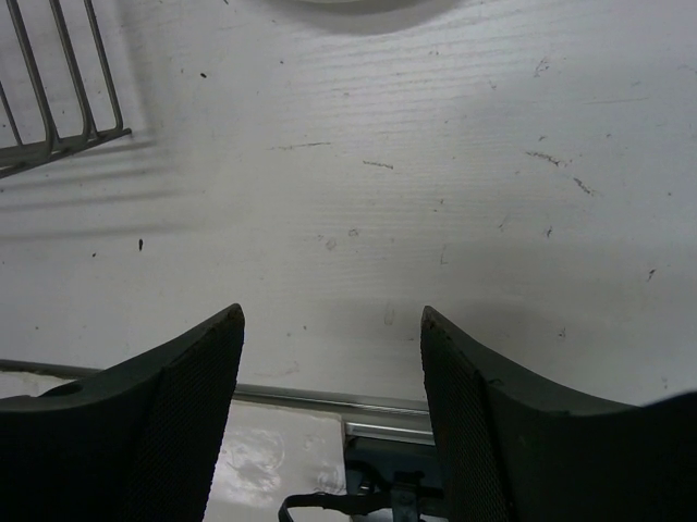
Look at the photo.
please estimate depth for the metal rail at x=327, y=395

279 mm

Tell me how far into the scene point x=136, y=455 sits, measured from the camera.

74 mm

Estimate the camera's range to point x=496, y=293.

226 mm

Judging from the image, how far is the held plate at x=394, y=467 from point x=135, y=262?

not in frame

